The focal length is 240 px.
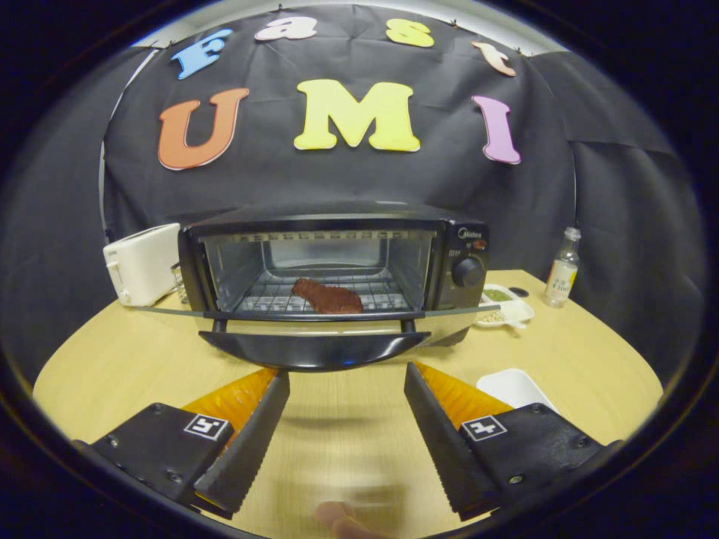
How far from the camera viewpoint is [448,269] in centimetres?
24.1

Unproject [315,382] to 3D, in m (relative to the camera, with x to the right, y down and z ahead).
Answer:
(-0.049, 0.148, 0.242)

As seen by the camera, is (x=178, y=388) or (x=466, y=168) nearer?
(x=178, y=388)

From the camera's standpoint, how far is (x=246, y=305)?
1.060 ft

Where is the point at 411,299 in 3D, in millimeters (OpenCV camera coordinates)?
(68, 45, 306)

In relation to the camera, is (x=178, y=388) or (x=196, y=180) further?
(x=196, y=180)

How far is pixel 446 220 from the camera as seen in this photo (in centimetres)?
22.7

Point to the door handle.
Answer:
(313,349)

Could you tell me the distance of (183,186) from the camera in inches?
20.65

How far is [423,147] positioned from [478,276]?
0.547m

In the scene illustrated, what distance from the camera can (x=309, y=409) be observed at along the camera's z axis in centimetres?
20.4

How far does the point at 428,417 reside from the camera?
89 mm

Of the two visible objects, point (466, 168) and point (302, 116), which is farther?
point (466, 168)

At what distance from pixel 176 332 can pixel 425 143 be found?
786mm

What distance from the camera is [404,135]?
1.895 feet

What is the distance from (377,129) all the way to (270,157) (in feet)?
1.011

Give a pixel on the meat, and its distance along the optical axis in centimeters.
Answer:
(327, 296), 31.2 centimeters

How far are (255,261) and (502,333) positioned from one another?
0.442 m

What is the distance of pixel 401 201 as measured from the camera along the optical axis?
637mm
